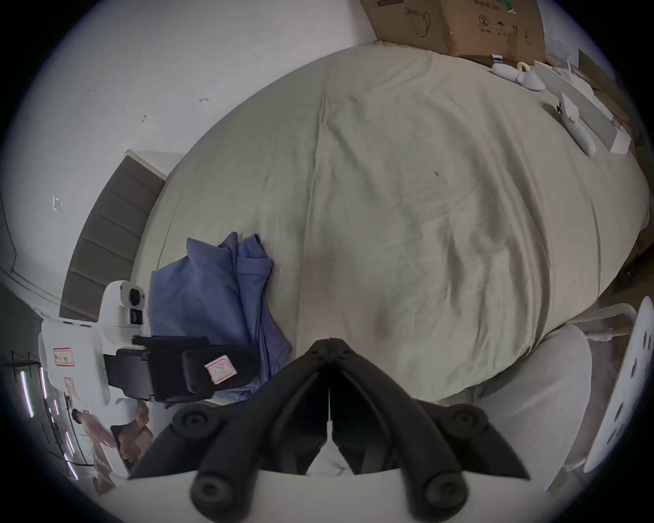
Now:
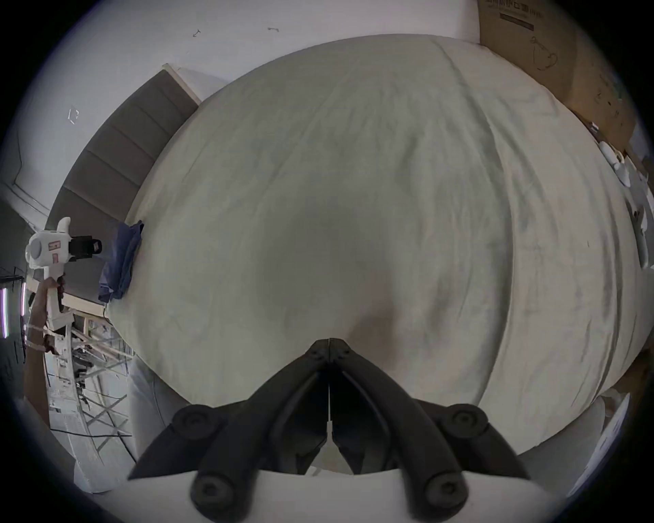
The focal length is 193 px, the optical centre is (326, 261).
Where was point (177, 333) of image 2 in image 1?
hidden
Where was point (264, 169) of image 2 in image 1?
[201, 232]
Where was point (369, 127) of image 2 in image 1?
[247, 183]
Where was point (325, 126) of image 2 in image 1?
[228, 192]
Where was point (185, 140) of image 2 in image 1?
[159, 217]
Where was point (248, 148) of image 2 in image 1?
[193, 219]
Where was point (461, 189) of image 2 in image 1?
[286, 203]
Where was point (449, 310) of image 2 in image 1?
[274, 280]
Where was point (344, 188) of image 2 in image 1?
[232, 231]
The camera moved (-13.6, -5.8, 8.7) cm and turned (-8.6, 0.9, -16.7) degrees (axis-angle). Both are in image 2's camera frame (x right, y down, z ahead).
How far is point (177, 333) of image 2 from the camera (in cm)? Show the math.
Match in image 1: hidden, so can't triangulate
Depth ≈ 17.7 cm
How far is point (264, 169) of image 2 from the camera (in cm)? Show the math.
Match in image 1: (201, 232)
Lens distortion: too large to triangulate
Depth ≈ 20.6 cm
